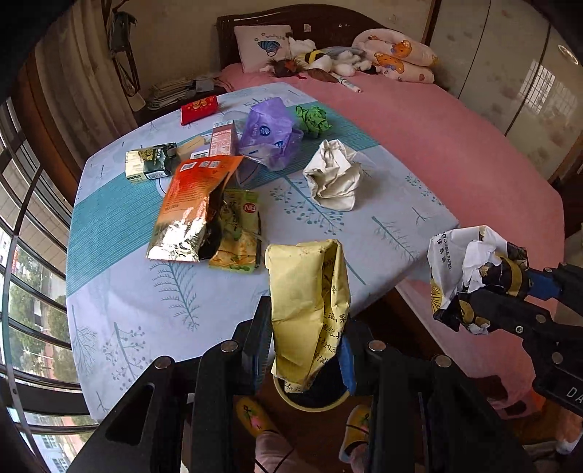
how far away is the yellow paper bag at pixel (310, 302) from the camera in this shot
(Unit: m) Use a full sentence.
In camera coordinates, the yellow paper bag at pixel (310, 302) has a depth of 0.091 meters.
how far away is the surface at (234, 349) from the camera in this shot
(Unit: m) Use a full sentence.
In camera coordinates, the surface at (234, 349) has a depth of 0.076 meters.
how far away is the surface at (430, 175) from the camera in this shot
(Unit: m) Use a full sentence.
In camera coordinates, the surface at (430, 175) has a depth of 0.598 meters.
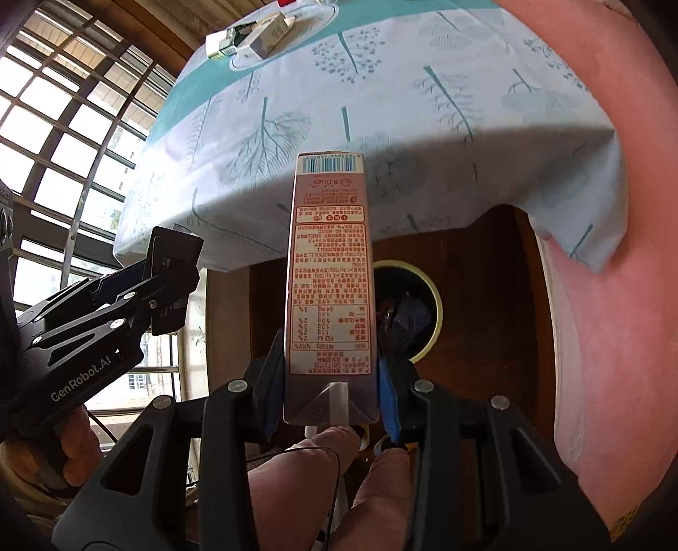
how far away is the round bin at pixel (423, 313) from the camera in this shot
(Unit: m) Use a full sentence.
In camera coordinates, the round bin at pixel (423, 313) has a depth of 0.646 meters.
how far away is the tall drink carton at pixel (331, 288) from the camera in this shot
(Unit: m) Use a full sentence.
In camera coordinates, the tall drink carton at pixel (331, 288) has a depth of 0.109 meters.
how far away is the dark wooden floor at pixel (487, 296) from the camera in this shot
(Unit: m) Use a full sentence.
In camera coordinates, the dark wooden floor at pixel (487, 296) has a depth of 0.669 meters.
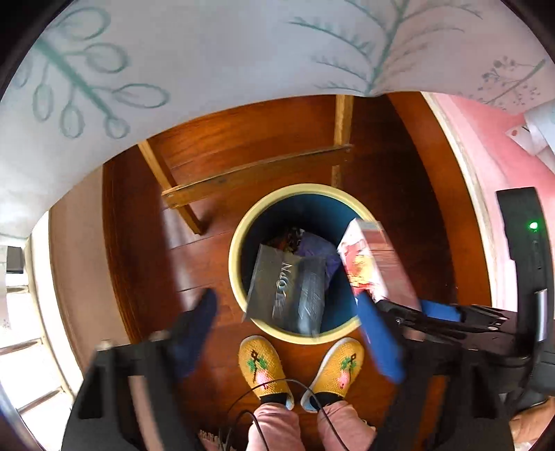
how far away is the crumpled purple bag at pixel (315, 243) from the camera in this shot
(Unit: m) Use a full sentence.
In camera coordinates, the crumpled purple bag at pixel (315, 243) has a depth of 0.438 meters.
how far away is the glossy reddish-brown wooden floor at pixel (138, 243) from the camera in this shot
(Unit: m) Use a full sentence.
In camera coordinates, the glossy reddish-brown wooden floor at pixel (138, 243) has a depth of 0.533 meters.
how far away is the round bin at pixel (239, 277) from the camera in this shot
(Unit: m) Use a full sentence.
In camera coordinates, the round bin at pixel (239, 277) has a depth of 0.308 meters.
